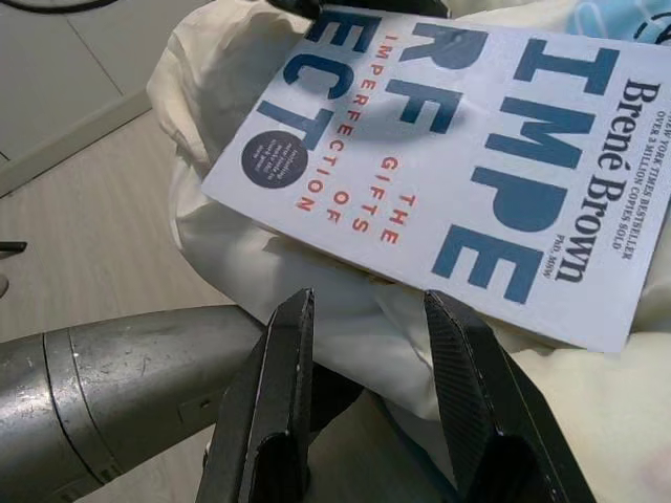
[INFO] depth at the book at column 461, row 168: 18.4 cm.
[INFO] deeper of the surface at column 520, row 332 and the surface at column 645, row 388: The surface at column 520, row 332.
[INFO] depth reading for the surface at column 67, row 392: 24.5 cm.
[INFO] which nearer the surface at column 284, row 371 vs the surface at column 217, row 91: The surface at column 284, row 371.
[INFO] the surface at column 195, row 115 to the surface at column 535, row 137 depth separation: 13.8 cm.
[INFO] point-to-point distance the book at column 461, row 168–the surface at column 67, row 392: 24.9 cm.
